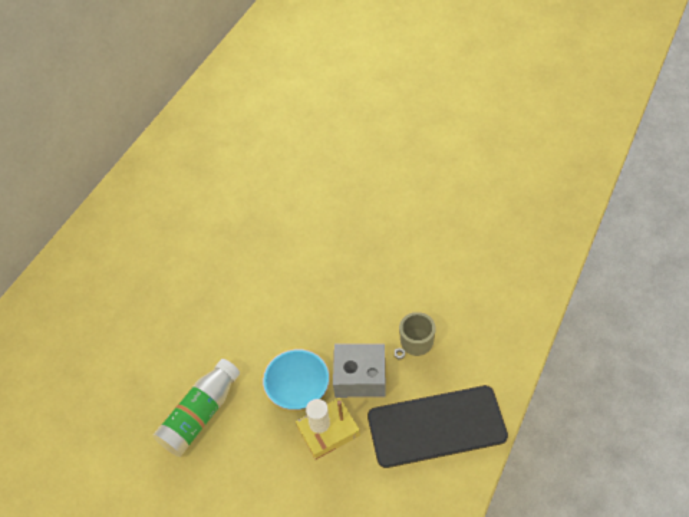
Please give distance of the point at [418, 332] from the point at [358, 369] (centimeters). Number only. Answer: 11
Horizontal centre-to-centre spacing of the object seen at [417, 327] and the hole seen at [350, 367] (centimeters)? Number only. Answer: 10
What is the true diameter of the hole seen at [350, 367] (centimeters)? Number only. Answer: 2
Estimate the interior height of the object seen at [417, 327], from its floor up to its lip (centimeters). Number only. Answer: 3
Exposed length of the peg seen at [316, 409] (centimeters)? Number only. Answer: 4
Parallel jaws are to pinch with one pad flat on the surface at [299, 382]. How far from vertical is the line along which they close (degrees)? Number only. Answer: 0
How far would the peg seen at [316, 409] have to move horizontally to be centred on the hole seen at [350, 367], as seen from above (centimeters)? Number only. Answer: 8
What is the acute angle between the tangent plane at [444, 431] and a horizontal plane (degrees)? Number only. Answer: 0
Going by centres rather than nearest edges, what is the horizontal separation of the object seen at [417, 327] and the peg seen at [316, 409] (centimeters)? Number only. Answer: 17
